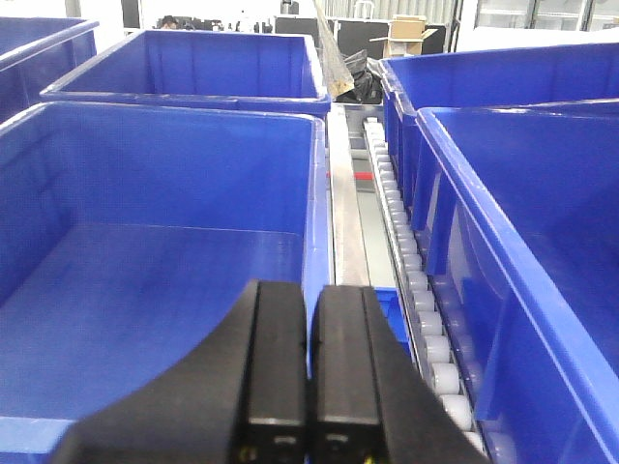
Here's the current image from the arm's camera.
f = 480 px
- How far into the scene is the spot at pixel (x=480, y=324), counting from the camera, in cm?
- 40.4 centimetres
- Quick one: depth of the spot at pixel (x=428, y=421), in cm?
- 7.5 centimetres
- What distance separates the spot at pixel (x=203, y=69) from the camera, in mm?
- 1007 millimetres
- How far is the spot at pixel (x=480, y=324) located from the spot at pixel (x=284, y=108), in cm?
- 33.2 centimetres
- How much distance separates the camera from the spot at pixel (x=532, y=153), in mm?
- 603 millimetres
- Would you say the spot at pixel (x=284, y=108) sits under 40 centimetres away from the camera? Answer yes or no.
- No
